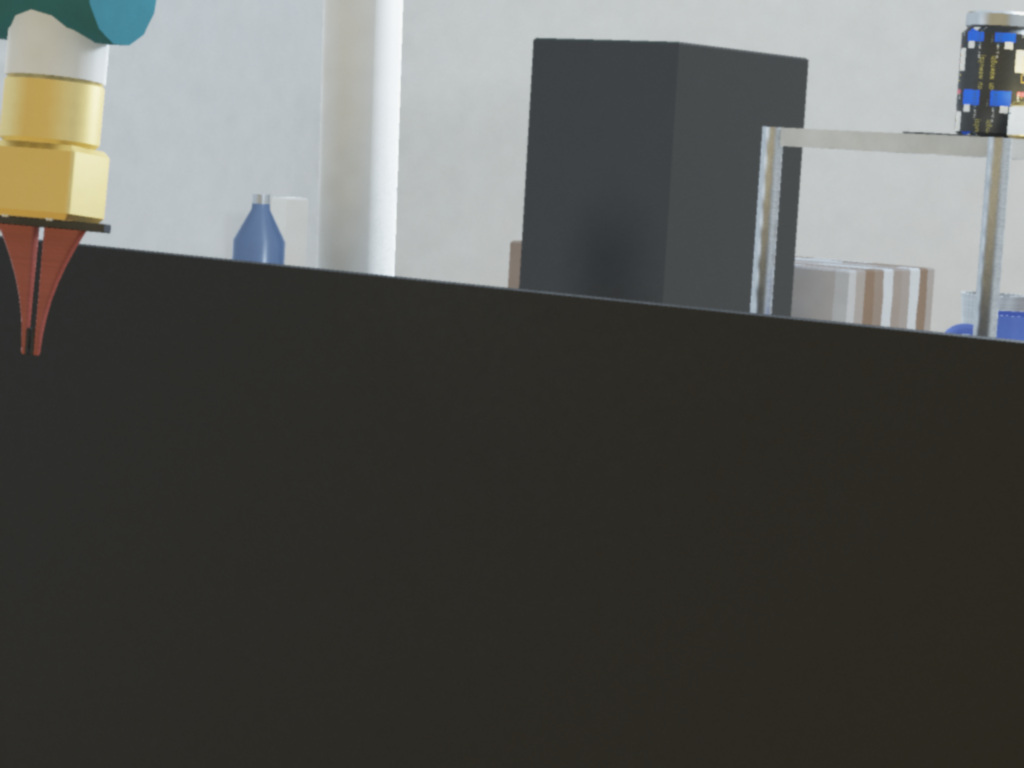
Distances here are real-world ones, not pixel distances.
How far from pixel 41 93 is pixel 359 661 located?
1.722 ft

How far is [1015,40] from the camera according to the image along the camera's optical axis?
84.09 inches

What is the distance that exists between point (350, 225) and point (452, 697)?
45.8cm

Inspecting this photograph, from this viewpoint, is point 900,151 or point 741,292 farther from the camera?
point 741,292

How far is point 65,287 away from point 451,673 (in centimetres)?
50.3

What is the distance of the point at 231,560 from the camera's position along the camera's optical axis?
190.0cm

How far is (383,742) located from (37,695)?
0.387m

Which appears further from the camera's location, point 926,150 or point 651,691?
point 926,150

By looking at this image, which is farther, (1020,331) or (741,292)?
(741,292)

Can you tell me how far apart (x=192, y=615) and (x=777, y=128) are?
0.714 m

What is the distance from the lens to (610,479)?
1682 millimetres

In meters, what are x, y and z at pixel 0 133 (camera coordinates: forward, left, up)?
(1.594, 0.351, 0.172)

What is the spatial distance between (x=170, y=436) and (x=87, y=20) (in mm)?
468

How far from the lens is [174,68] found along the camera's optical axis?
5.485 m

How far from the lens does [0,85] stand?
4.928 metres

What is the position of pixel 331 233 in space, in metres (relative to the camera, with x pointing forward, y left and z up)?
(2.026, 0.157, 0.131)

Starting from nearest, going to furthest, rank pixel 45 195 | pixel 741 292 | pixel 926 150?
pixel 45 195 < pixel 926 150 < pixel 741 292

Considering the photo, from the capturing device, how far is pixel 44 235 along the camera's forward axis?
1.603m

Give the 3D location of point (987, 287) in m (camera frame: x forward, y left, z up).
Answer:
(1.985, -0.406, 0.082)

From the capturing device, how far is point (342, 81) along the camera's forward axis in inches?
78.87

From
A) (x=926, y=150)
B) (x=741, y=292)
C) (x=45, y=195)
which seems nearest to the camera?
(x=45, y=195)

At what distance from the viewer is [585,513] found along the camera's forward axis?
169.6 cm

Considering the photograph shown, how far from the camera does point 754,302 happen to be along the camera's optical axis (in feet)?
7.202
